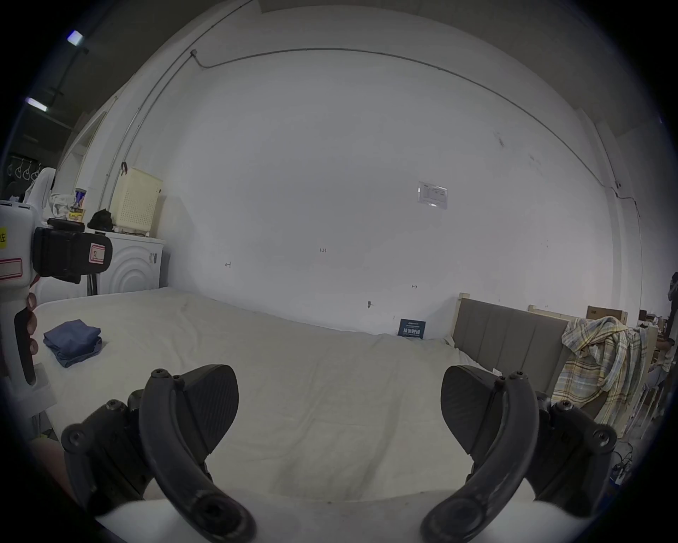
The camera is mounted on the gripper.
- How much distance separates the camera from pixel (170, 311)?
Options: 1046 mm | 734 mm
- 734 mm
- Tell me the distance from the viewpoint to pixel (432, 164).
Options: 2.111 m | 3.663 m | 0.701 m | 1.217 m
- 1.217 m
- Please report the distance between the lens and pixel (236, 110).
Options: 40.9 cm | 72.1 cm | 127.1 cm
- 127.1 cm
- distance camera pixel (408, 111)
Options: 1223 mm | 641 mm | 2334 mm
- 1223 mm
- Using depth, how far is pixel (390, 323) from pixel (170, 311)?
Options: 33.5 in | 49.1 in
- 49.1 in
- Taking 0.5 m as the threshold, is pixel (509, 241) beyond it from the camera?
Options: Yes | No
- Yes
